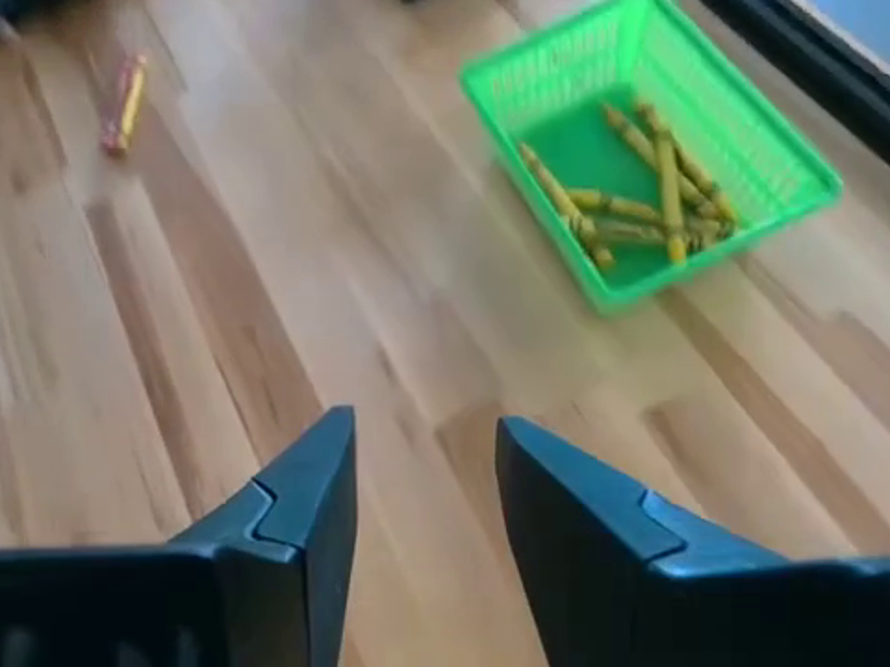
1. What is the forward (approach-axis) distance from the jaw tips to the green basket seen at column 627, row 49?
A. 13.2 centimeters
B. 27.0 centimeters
B
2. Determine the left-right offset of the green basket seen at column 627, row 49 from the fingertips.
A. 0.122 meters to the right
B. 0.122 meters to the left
A
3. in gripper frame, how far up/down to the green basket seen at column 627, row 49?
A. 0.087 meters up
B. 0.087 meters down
A
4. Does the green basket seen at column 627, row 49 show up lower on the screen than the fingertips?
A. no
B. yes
A
